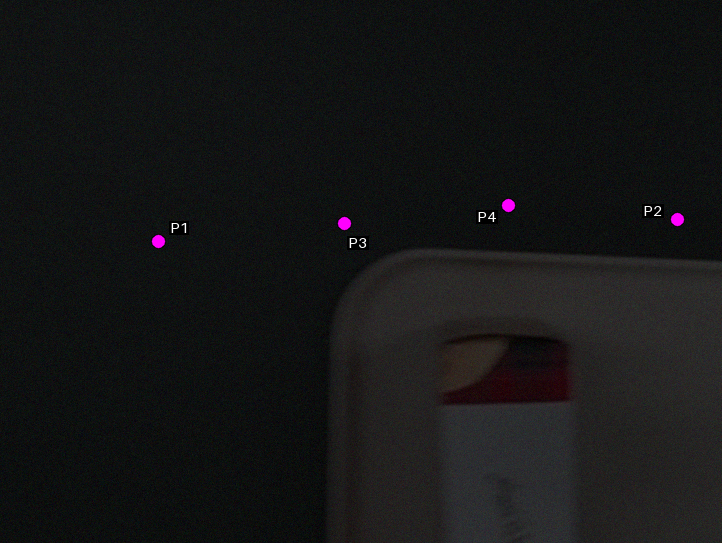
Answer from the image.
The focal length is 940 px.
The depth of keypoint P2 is 13.6 inches.
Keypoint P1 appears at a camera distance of 14.4 inches.
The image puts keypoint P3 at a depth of 14.1 inches.
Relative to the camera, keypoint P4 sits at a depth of 13.9 inches.
